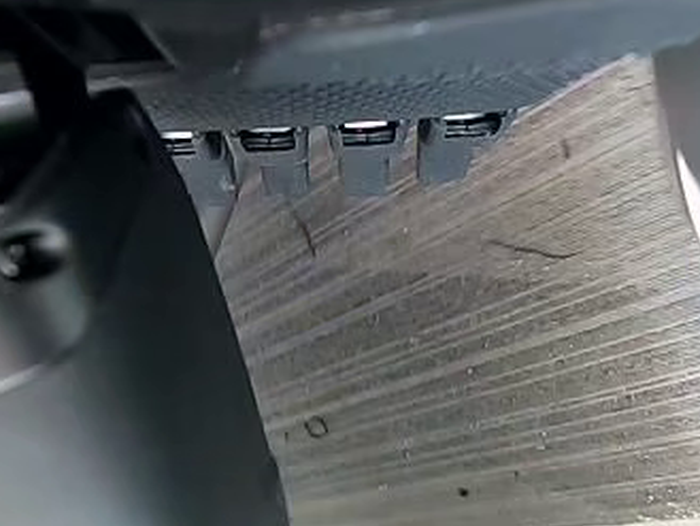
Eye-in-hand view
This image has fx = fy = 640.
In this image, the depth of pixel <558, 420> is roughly 68 cm.
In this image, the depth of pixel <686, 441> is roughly 63 cm.
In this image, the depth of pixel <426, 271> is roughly 69 cm.
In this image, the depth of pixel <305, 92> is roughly 7 cm.
